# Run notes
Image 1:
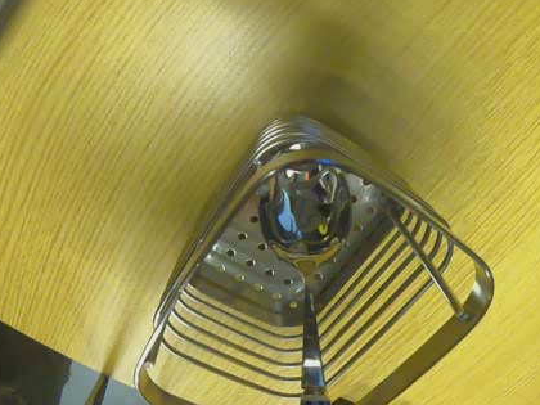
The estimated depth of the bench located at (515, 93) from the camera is 18 cm.
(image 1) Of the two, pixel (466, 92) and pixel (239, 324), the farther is pixel (239, 324).
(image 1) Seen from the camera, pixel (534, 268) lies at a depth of 21 cm.
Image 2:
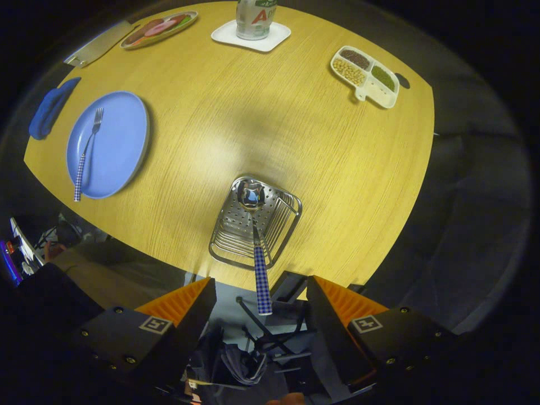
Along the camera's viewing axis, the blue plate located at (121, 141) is 22 cm out.
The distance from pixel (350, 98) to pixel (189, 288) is 39 cm.
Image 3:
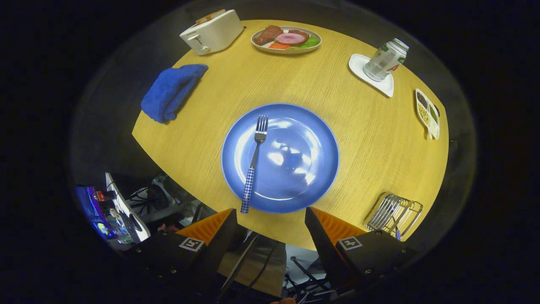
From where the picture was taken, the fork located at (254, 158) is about 24 cm away.
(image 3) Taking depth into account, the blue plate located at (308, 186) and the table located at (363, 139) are 15 cm apart.
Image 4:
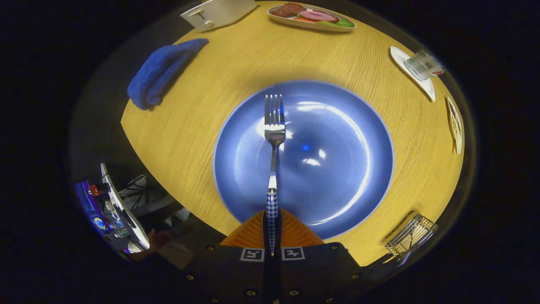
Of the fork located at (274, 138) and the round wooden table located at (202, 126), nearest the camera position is the fork.
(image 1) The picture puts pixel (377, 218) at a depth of 20 cm.
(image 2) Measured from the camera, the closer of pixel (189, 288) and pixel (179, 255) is pixel (189, 288).
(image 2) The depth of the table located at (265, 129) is 26 cm.
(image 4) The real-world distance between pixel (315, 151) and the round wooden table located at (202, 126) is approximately 15 cm.
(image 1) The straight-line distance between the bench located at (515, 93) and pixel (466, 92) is 3 cm.
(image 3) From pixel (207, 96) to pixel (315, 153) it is 28 cm.
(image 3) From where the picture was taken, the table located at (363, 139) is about 23 cm away.
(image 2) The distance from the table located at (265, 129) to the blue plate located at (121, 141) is 24 cm.
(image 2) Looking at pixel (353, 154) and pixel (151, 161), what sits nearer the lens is pixel (151, 161).
